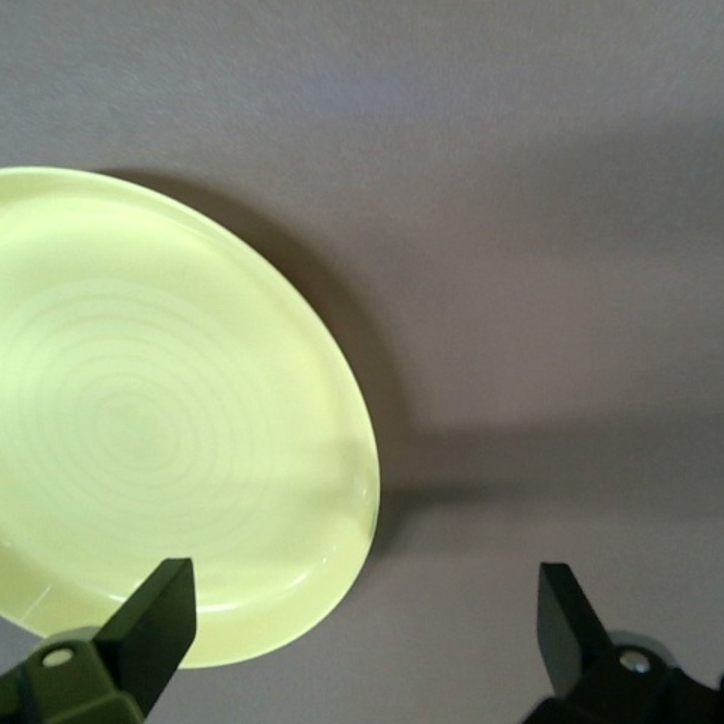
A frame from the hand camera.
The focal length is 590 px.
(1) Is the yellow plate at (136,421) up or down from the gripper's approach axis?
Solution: up
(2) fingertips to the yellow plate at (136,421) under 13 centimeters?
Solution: yes
